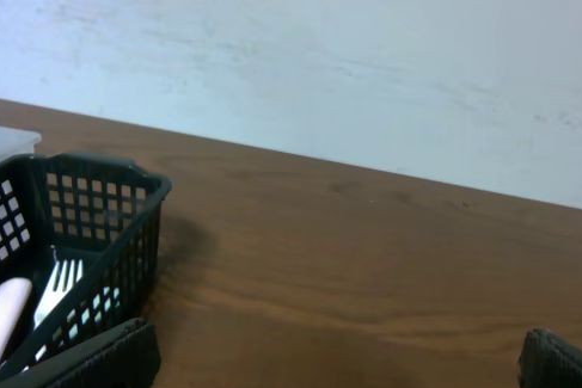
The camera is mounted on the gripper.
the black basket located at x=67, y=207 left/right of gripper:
Left
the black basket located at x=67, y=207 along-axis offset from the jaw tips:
22.6 centimeters
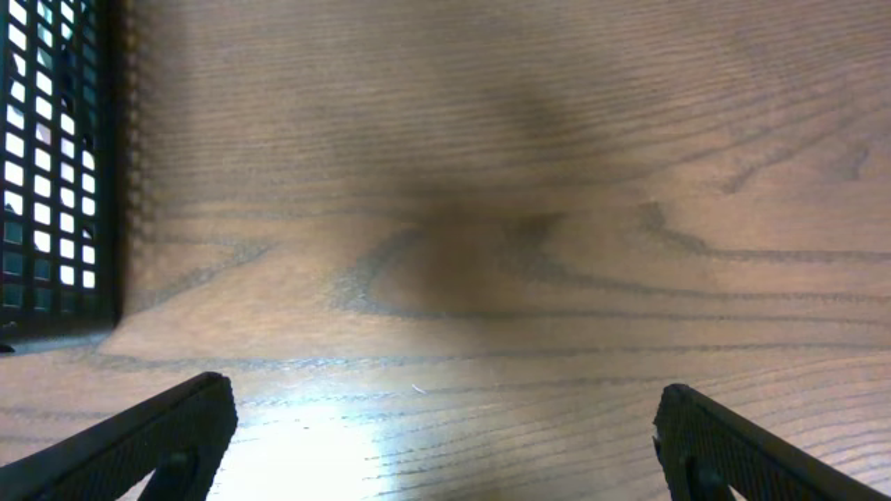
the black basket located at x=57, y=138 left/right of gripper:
Left
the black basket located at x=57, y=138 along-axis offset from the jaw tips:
13.5 centimeters
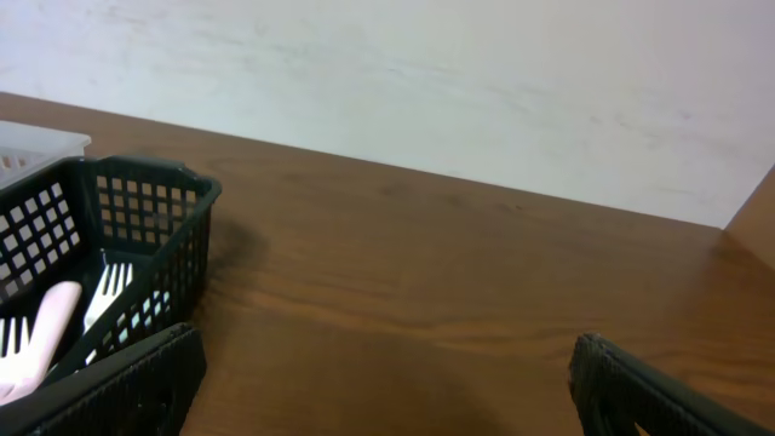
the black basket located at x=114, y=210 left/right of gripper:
Left
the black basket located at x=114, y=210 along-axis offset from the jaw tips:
22.8 centimeters
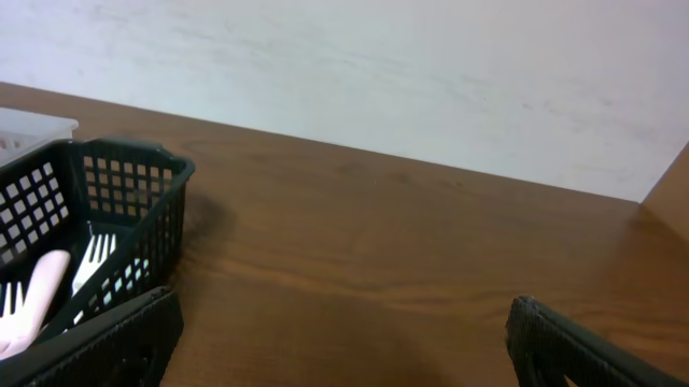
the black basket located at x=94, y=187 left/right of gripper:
Left
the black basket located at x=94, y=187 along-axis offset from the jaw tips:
23.1 centimeters
